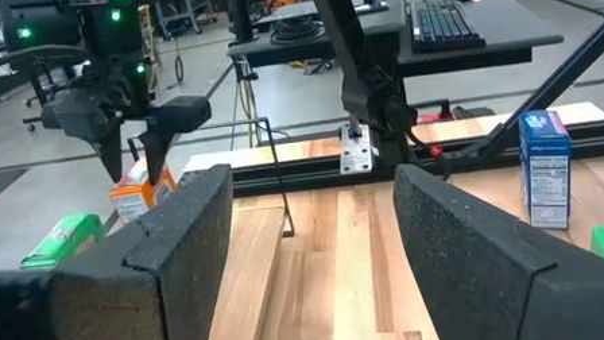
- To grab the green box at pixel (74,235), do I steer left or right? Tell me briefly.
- Left, as far as I can tell.
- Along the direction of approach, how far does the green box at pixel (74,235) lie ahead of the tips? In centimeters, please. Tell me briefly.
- 25.5 cm in the pointing direction.
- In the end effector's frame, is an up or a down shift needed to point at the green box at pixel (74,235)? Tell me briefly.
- It's down in the gripper's frame.
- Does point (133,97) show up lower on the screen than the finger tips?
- No.
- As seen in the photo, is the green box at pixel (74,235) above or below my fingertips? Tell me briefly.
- The green box at pixel (74,235) appears below the fingertips in the photo.
